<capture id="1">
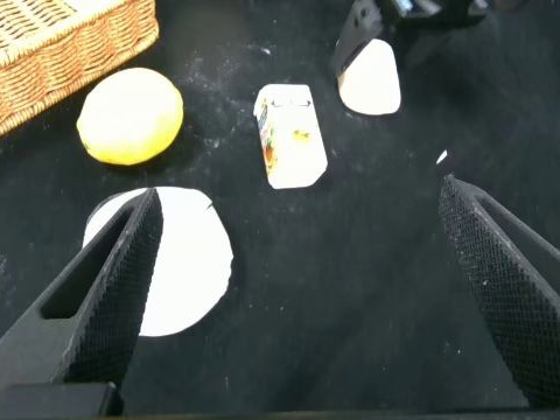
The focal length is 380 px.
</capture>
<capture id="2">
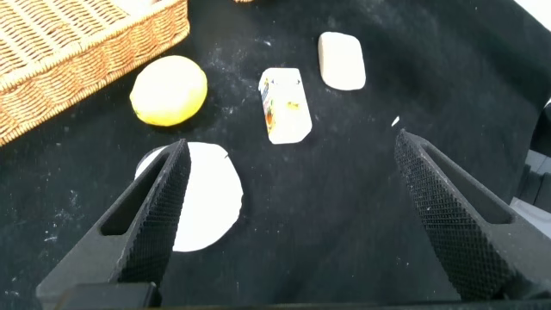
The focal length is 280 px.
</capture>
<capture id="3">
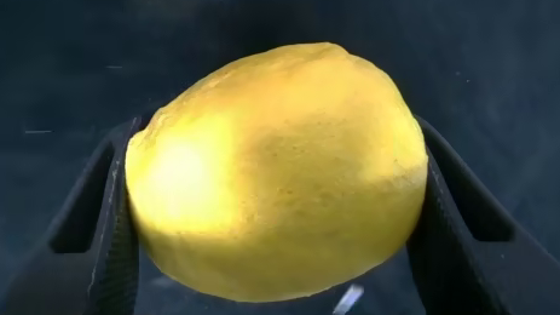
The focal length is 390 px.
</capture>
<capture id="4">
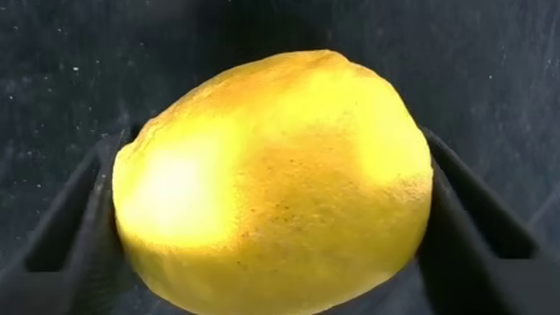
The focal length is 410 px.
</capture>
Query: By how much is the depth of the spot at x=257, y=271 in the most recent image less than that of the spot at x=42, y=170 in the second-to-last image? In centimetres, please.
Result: 5.0 cm
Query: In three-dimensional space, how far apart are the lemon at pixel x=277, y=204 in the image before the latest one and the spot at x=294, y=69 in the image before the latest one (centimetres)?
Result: 2.8 cm
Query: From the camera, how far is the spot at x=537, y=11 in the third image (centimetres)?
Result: 25.8 cm
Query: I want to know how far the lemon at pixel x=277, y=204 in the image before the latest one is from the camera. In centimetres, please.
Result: 7.6 cm
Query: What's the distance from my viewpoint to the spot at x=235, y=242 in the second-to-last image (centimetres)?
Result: 7.8 cm
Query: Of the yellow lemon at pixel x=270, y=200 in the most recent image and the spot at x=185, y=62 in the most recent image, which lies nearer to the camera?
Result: The yellow lemon at pixel x=270, y=200 in the most recent image
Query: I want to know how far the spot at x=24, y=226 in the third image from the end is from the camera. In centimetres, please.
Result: 24.1 cm
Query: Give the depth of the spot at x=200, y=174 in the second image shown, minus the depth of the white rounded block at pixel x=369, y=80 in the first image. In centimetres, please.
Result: -11.4 cm
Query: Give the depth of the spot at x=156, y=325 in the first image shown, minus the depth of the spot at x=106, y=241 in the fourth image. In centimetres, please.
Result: 17.5 cm
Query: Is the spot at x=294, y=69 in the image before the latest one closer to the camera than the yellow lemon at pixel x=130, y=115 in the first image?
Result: Yes
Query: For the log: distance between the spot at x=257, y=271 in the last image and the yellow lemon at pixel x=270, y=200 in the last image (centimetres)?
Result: 1.4 cm
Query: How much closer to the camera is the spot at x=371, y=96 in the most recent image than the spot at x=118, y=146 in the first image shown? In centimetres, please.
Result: 17.8 cm
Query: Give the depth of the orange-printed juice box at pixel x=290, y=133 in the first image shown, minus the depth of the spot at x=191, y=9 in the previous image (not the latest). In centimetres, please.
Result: 15.9 cm
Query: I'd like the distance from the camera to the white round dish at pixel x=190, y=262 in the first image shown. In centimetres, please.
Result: 26.2 cm
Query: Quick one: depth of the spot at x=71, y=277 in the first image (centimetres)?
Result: 7.9 cm
